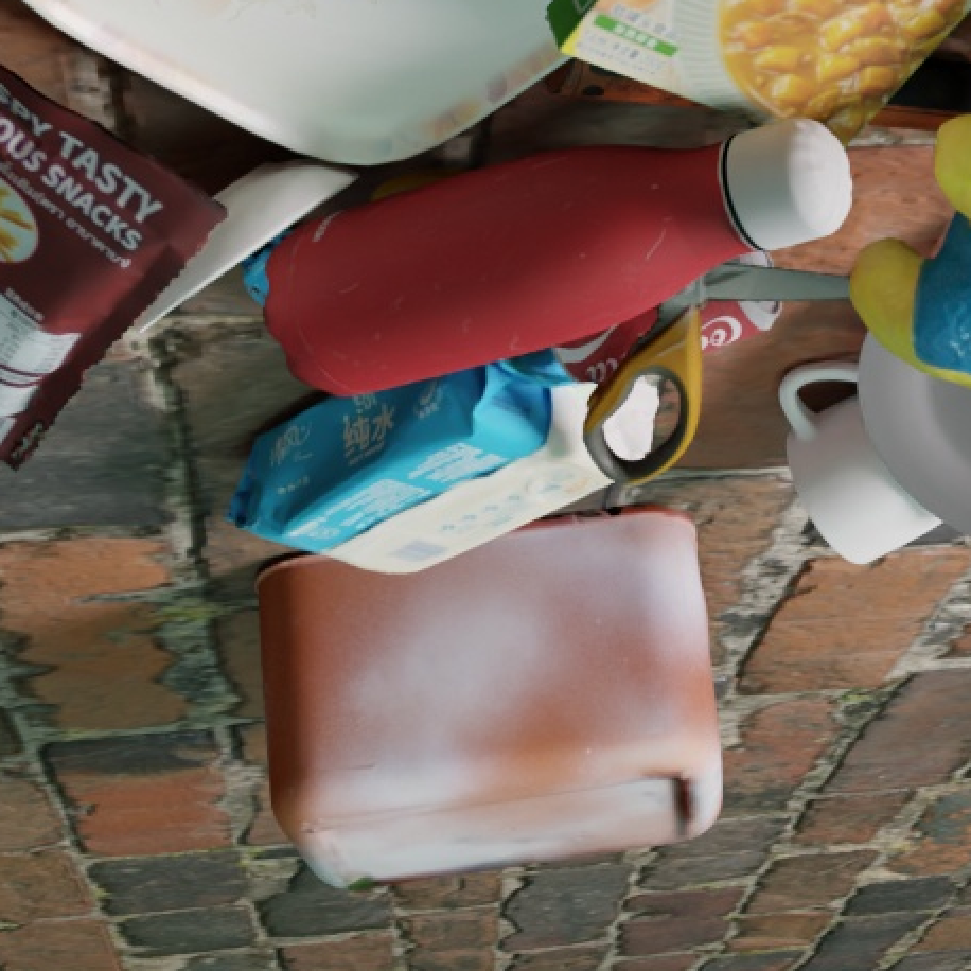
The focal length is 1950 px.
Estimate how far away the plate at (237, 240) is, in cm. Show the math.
Opposite edges: (123, 339), (350, 169)
Physical size across the line of sight ≈ 11.0 cm
Size in the image = sqrt((350 - 123)^2 + (339 - 169)^2) = 284 px
Distance from the camera = focal length * physical size / size in the image = 1950 * 11.0 / 284 = 75.5 cm
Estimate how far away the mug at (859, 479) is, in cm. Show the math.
Opposite edges: (793, 369), (891, 553)
Physical size across the line of sight ≈ 10.7 cm
Size in the image = sqrt((891 - 793)^2 + (553 - 369)^2) = 208 px
Distance from the camera = focal length * physical size / size in the image = 1950 * 10.7 / 208 = 100.3 cm
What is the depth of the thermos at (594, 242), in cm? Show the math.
Opposite edges: (265, 323), (853, 179)
Physical size across the line of sight ≈ 22.7 cm
Size in the image = sqrt((853 - 265)^2 + (323 - 179)^2) = 605 px
Distance from the camera = focal length * physical size / size in the image = 1950 * 22.7 / 605 = 73.2 cm
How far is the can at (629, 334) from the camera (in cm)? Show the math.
Opposite edges: (559, 363), (774, 256)
Physical size across the line of sight ≈ 10.7 cm
Size in the image = sqrt((774 - 559)^2 + (363 - 256)^2) = 240 px
Distance from the camera = focal length * physical size / size in the image = 1950 * 10.7 / 240 = 86.9 cm
